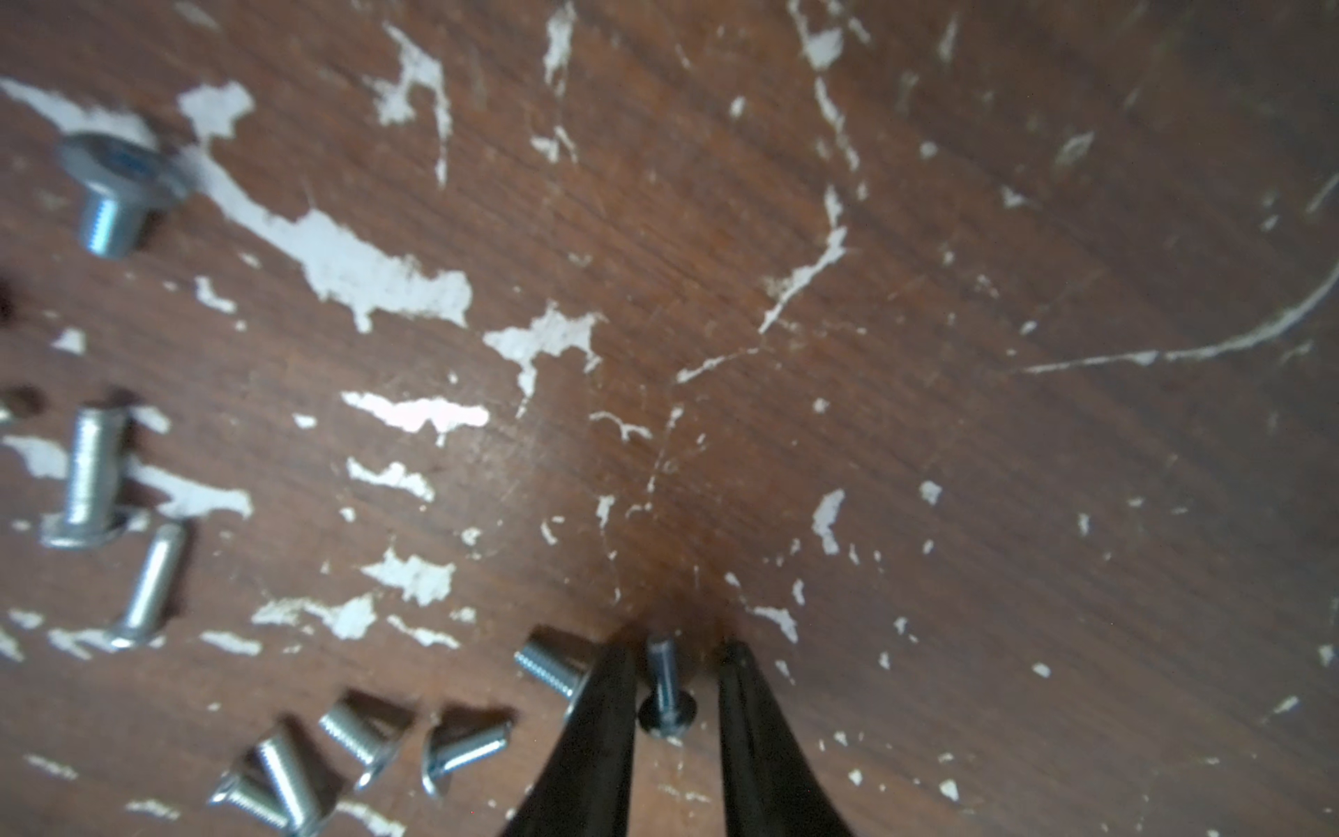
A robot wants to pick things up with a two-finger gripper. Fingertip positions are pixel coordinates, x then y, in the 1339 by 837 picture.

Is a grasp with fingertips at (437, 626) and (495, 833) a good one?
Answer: Yes

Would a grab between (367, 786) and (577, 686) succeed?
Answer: No

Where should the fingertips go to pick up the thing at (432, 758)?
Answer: [[462, 681], [476, 794]]

